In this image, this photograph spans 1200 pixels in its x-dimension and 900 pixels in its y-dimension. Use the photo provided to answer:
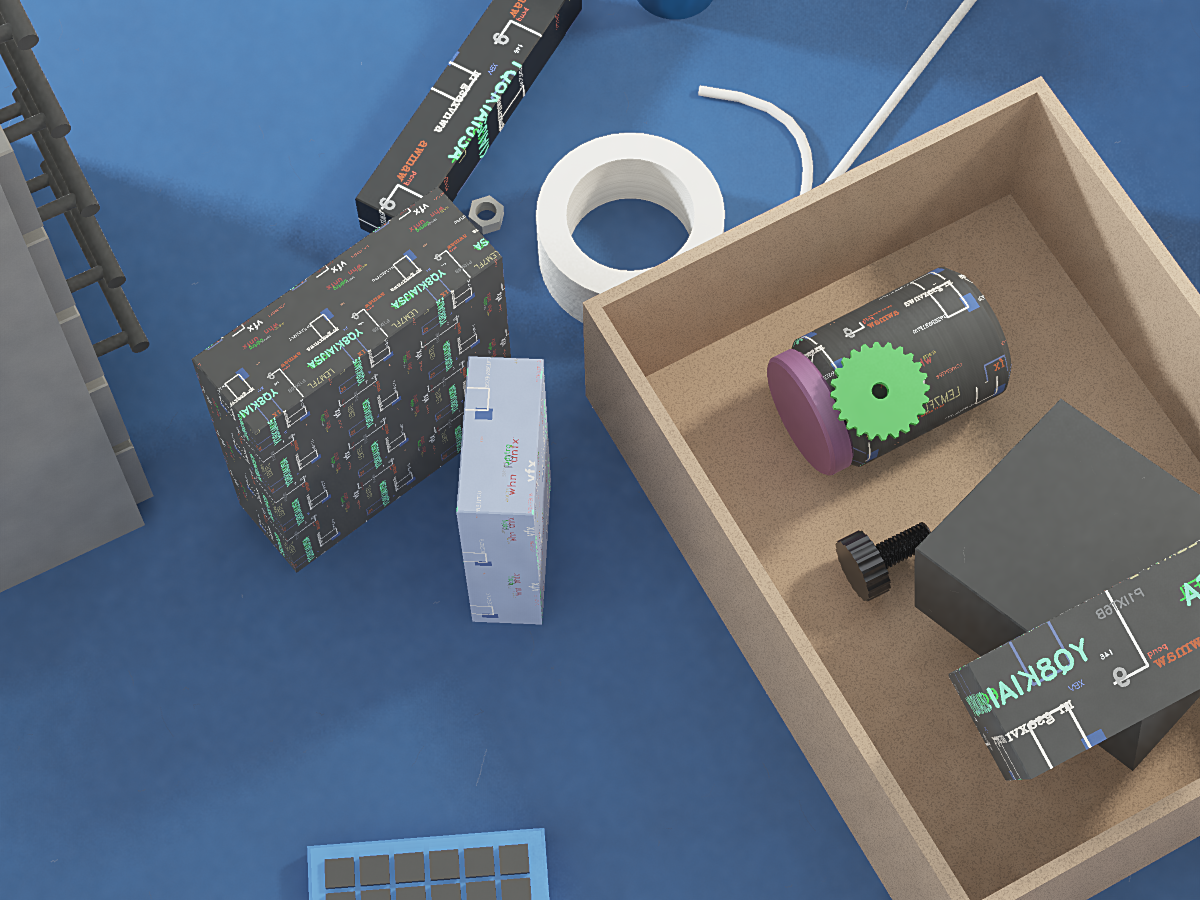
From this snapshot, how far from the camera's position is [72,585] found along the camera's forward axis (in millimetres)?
1546

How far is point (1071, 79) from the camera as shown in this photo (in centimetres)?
167.9

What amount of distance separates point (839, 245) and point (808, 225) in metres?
0.052

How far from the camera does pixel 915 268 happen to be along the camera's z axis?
1.622m

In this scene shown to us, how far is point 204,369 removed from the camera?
1.386m

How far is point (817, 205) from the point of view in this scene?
1.514 metres

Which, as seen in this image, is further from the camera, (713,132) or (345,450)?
(713,132)

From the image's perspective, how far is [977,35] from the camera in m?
1.693

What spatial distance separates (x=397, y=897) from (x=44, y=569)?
28.9 centimetres

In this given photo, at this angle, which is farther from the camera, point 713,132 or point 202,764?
point 713,132

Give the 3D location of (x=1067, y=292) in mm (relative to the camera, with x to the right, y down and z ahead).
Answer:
(281, -95, 1615)

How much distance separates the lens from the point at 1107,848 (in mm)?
1356

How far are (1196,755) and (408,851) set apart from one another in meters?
0.440

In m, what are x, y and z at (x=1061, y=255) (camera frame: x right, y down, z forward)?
(0.277, -0.117, 1.614)

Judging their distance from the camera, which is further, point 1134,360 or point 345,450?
point 1134,360

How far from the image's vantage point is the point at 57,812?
1490 millimetres

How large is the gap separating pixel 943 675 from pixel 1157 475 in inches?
6.74
